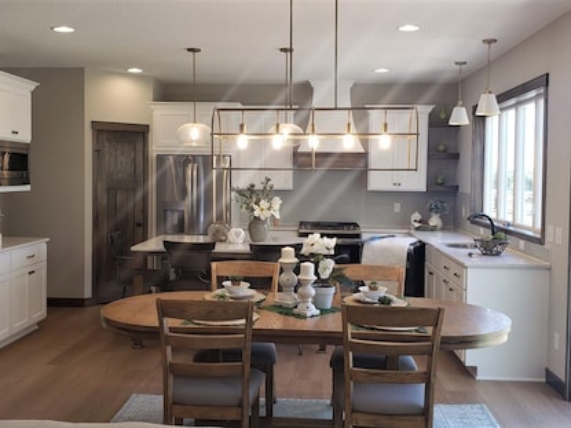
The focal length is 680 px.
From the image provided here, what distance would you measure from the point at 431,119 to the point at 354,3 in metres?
3.77

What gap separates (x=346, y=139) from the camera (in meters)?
3.63

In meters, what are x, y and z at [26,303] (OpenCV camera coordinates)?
(-2.27, 0.79, 5.91)

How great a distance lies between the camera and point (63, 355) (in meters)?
5.39

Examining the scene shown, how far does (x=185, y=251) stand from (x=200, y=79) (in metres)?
3.14

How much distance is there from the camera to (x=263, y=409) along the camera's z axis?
419 centimetres

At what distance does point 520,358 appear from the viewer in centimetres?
488

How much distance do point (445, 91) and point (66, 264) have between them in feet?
15.6

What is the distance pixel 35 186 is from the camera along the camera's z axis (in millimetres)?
7243

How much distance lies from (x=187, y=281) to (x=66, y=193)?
2.37m

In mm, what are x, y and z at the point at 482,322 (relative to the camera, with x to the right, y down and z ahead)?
(944, 522, 3301)

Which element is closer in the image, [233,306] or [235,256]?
[233,306]

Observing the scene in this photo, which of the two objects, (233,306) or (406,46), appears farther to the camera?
(406,46)

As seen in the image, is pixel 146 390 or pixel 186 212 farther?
pixel 186 212

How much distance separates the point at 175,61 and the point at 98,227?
2.06 m

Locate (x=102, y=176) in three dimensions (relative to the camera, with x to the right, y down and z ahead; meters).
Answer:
(-2.02, -0.41, 7.45)

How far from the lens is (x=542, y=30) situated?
16.7 ft

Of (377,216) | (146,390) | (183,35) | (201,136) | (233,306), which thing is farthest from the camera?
(377,216)

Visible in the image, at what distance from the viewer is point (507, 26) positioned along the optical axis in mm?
5081

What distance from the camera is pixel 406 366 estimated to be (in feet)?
11.3

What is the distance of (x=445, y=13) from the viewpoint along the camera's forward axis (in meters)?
4.70

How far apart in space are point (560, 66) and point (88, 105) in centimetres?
472

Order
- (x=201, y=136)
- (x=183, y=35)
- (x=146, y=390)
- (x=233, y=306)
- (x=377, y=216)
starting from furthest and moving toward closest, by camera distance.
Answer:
(x=377, y=216), (x=201, y=136), (x=183, y=35), (x=146, y=390), (x=233, y=306)
